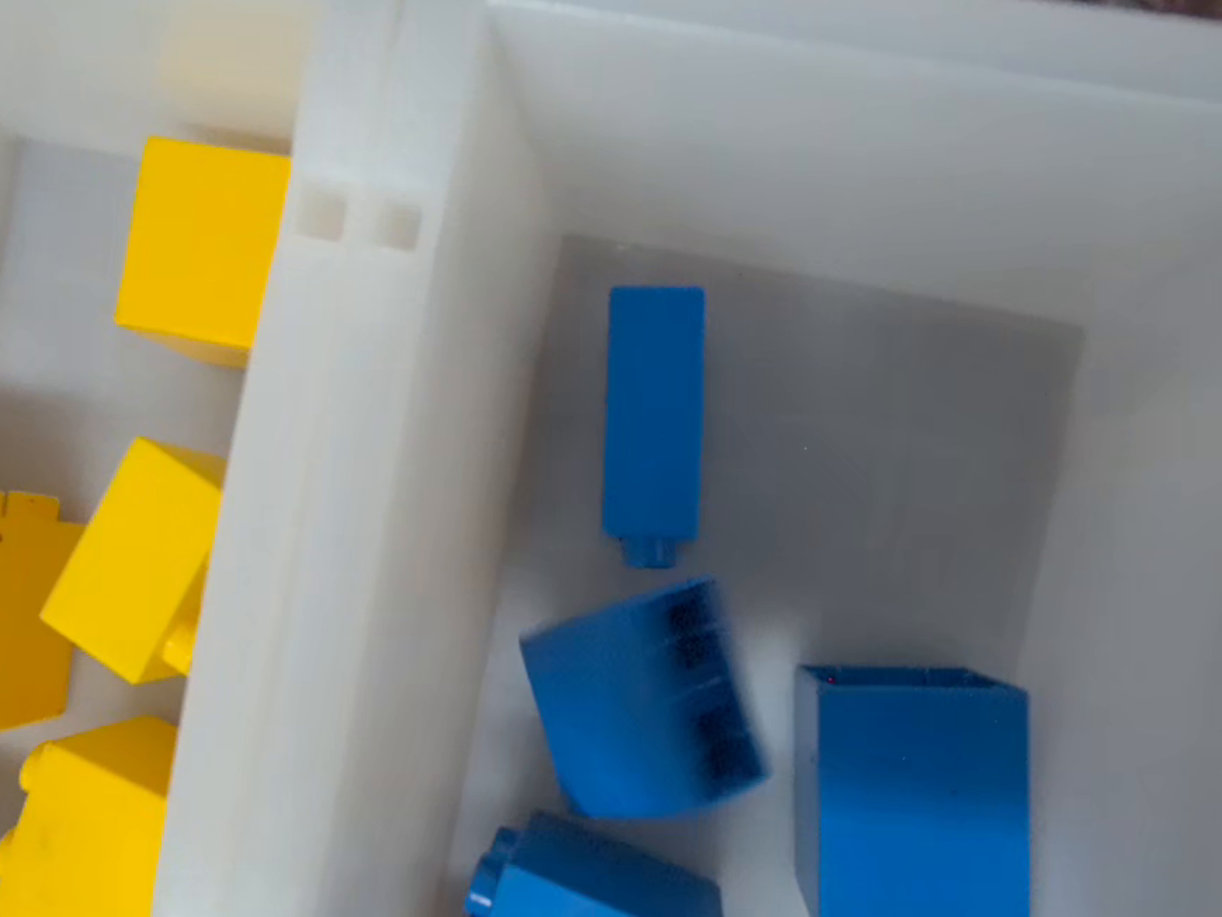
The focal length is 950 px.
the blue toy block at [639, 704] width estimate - 3cm
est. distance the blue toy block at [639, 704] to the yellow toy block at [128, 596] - 8cm
